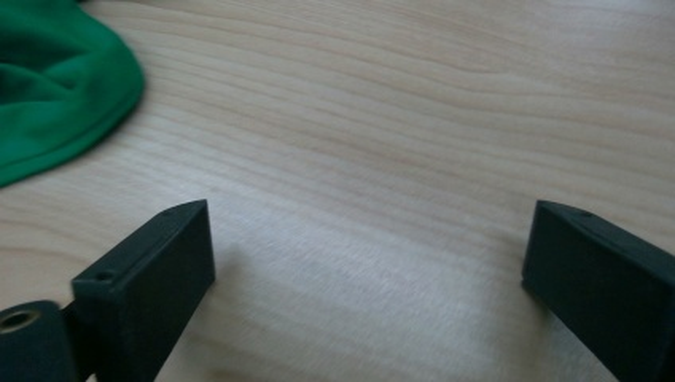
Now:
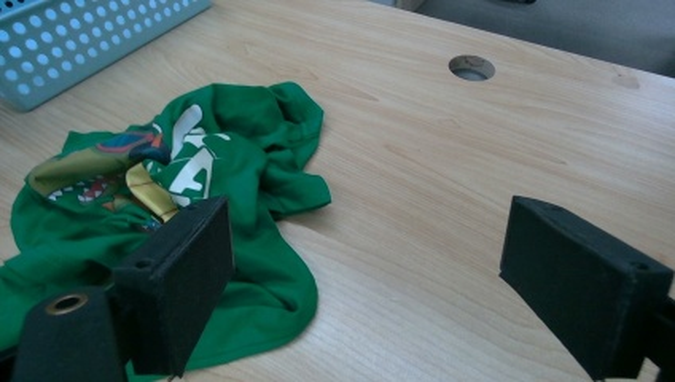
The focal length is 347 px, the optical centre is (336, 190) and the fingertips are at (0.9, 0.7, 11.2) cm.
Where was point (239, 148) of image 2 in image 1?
out of view
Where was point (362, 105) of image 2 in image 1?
out of view
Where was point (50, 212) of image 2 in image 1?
out of view
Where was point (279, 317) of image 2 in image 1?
[62, 108]
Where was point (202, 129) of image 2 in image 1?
out of view
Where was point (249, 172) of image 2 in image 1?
out of view
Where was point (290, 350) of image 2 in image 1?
[96, 164]
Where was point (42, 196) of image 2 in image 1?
out of view
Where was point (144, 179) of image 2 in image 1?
out of view
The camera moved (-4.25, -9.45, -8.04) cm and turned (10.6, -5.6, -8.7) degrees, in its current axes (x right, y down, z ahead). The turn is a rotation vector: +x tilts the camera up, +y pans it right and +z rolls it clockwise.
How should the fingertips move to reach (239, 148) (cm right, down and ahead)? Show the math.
Same point in image 1: out of view, so can't triangulate
Estimated depth ≈ 23.9 cm
Right of the camera = (x - centre x) · depth / focal length = (239 - 336) · 23.9 / 347 = -6.7 cm
Down from the camera = (y - centre y) · depth / focal length = (148 - 190) · 23.9 / 347 = -2.9 cm
From the fingertips = (right, down, depth) - fingertips = (-6.7, -2.9, 23.9) - (0.9, 0.7, 11.2) = (-7.6, -3.6, 12.7) cm
Between the fingers? no
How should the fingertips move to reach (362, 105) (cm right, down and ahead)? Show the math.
Same point in image 1: out of view, so can't triangulate
Estimated depth ≈ 34.0 cm
Right of the camera = (x - centre x) · depth / focal length = (362 - 336) · 34.0 / 347 = 2.5 cm
Down from the camera = (y - centre y) · depth / focal length = (105 - 190) · 34.0 / 347 = -8.3 cm
From the fingertips = (right, down, depth) - fingertips = (2.5, -8.3, 34.0) - (0.9, 0.7, 11.2) = (1.6, -9.0, 22.8) cm
Between the fingers? no
